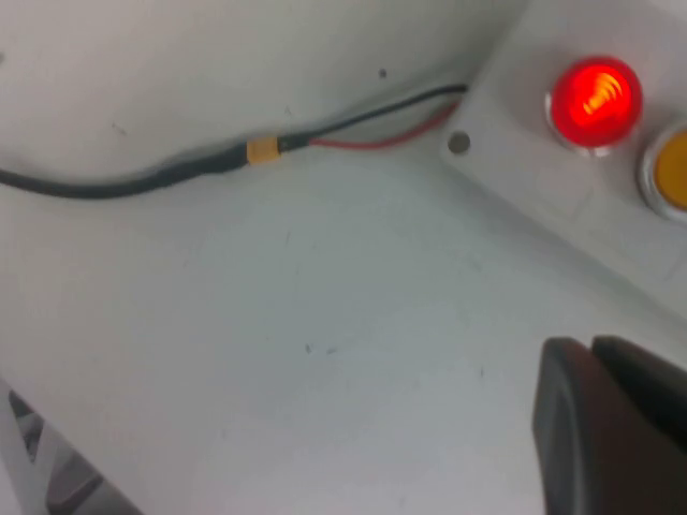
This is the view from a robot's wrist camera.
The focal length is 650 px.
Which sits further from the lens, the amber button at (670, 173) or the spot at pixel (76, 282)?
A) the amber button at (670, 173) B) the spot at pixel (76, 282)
B
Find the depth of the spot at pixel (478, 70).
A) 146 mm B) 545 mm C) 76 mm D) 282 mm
D
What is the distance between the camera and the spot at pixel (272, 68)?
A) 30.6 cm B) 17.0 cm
A
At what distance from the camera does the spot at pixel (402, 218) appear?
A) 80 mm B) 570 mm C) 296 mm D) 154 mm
C
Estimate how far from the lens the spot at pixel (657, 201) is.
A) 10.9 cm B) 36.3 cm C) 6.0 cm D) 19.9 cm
D
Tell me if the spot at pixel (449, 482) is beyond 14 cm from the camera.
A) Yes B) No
A
